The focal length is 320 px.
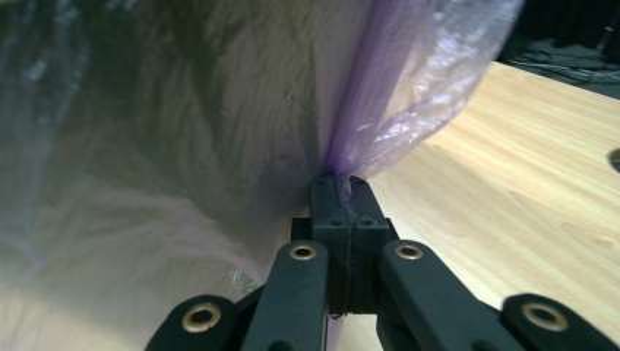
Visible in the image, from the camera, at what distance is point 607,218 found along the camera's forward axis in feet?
0.72

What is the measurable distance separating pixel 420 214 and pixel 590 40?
6.751 feet

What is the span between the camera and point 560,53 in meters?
1.64

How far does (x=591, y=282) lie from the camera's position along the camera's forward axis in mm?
189

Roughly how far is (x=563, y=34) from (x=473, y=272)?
2093 mm

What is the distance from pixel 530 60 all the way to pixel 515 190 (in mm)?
1794

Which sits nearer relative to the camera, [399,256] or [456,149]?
[399,256]

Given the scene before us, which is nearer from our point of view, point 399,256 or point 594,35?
point 399,256

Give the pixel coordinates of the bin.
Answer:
[148, 146]

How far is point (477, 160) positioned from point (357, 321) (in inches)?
6.92

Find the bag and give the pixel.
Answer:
(410, 81)

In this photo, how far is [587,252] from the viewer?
8.00 inches

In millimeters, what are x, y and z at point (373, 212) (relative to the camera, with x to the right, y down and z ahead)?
(18, 10, 88)

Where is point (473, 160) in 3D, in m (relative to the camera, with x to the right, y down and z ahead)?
(0.142, -0.013, 0.275)

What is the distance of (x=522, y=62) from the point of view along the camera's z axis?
1619 mm

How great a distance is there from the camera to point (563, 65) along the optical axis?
1.56 metres

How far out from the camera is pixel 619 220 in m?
0.22

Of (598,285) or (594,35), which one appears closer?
(598,285)

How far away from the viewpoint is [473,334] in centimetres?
4.9
